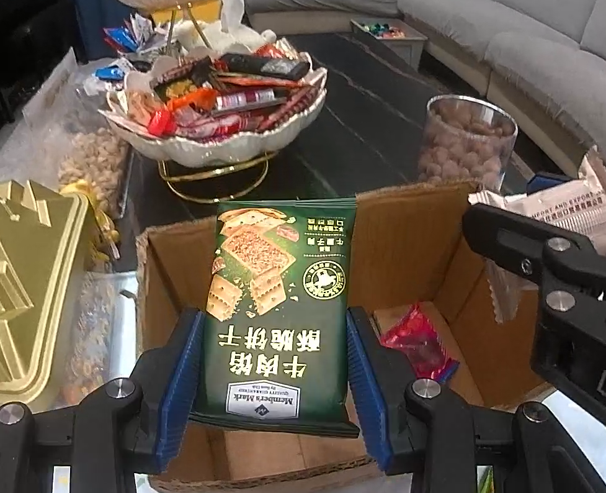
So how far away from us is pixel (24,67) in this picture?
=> I'd say 52.0 in.
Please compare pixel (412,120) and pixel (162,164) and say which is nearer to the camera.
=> Looks like pixel (162,164).
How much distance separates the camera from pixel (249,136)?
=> 14.1 in from the camera.
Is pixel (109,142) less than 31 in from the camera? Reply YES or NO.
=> YES
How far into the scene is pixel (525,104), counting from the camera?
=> Roughly 39.8 in from the viewpoint.
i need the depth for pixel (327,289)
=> Somewhere near 4.7 in.
